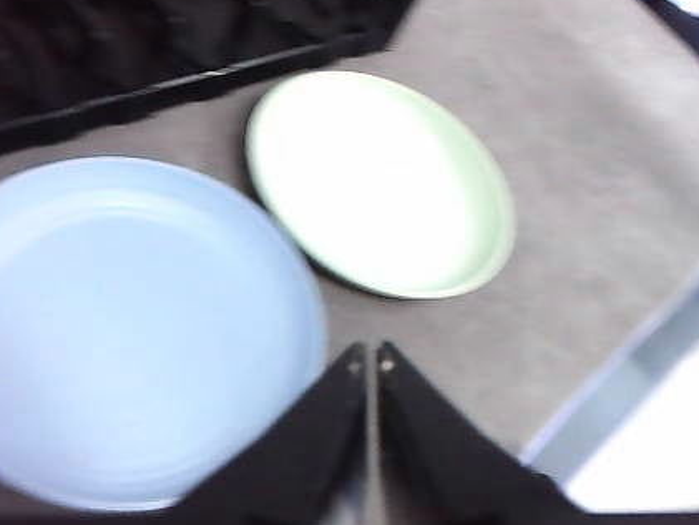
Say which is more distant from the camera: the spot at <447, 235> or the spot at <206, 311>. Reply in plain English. Between the spot at <447, 235> and the spot at <206, 311>, the greater distance from the camera belongs to the spot at <447, 235>.
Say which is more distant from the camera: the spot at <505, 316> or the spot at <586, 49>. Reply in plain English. Between the spot at <505, 316> and the spot at <586, 49>, the greater distance from the camera belongs to the spot at <586, 49>.
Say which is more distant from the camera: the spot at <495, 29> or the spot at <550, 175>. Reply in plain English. Between the spot at <495, 29> and the spot at <550, 175>, the greater distance from the camera belongs to the spot at <495, 29>.
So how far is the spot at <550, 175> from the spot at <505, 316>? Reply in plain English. The estimated distance from the spot at <505, 316> to the spot at <550, 175> is 17.3 cm.
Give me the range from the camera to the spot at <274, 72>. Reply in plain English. The spot at <274, 72> is at a depth of 55.7 cm.
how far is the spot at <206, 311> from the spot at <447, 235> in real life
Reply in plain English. Straight-line distance, the spot at <447, 235> to the spot at <206, 311>: 19.7 cm.
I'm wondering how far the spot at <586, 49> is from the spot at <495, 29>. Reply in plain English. The actual distance between the spot at <495, 29> and the spot at <586, 49> is close to 12.3 cm.
